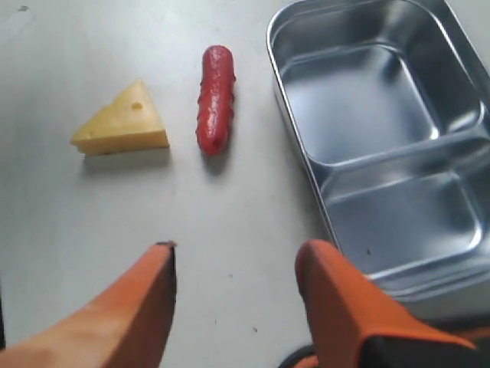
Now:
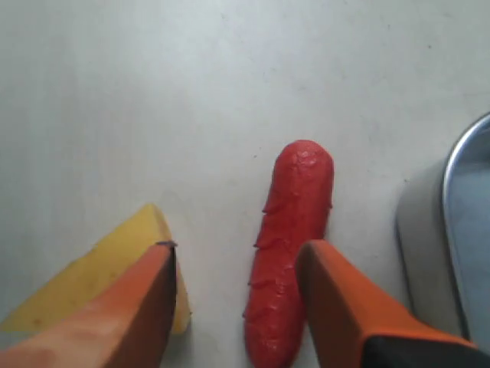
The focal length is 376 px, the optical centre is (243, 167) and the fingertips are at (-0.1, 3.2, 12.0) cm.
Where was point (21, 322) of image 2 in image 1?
[81, 134]
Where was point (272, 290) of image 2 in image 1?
[207, 113]
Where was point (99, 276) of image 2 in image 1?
[121, 116]
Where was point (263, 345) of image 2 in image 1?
[205, 135]
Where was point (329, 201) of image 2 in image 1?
[233, 74]
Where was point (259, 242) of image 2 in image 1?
[200, 99]
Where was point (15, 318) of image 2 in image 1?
[79, 134]
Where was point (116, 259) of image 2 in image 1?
[129, 108]
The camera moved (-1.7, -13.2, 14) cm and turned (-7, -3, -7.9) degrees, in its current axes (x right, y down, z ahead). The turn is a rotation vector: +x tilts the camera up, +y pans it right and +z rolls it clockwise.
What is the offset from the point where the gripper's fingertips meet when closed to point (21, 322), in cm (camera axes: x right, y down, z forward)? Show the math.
Same point in image 1: (81, 134)
Lens distortion: small
With the camera's turn undone = (81, 134) rotated by (7, 3, 7.9) degrees = (110, 67)
Shift in y = 67 - 322 = -255 px
Pixels from centre = 67 - 167 = -100 px
Depth = (focal length × move down - pixels from centre × move ahead) / shift = (376 × (-13.2) - (-100) × 14) / (-255) = (-4963.2 - (-1400)) / (-255) = -3563.2 / (-255) = 14.0 cm
Right of the camera = (x - centre x) × depth / focal length = (21 - 243) × 14.0 / 376 = -8.3 cm
Down from the camera = (y - centre y) × depth / focal length = (322 - 167) × 14.0 / 376 = 5.8 cm
Offset = (right, down, depth) - fingertips = (-8.3, 5.8, 14.0) - (-0.1, 3.2, 12.0) = (-8.2, 2.6, 2.0) cm
Between the fingers? no
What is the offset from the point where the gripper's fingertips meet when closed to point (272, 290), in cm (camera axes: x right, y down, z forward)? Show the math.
Same point in image 1: (207, 113)
Lens distortion: small
With the camera's turn undone = (207, 113) rotated by (7, 3, 7.9) degrees = (237, 62)
Shift in y = 62 - 290 = -228 px
Pixels from centre = 62 - 167 = -105 px
Depth = (focal length × move down - pixels from centre × move ahead) / shift = (376 × (-13.2) - (-105) × 14) / (-228) = (-4963.2 - (-1470)) / (-228) = -3493.2 / (-228) = 15.3 cm
Right of the camera = (x - centre x) × depth / focal length = (272 - 243) × 15.3 / 376 = 1.2 cm
Down from the camera = (y - centre y) × depth / focal length = (290 - 167) × 15.3 / 376 = 5.0 cm
Offset = (right, down, depth) - fingertips = (1.2, 5.0, 15.3) - (-0.1, 3.2, 12.0) = (1.3, 1.8, 3.3) cm
Between the fingers? no
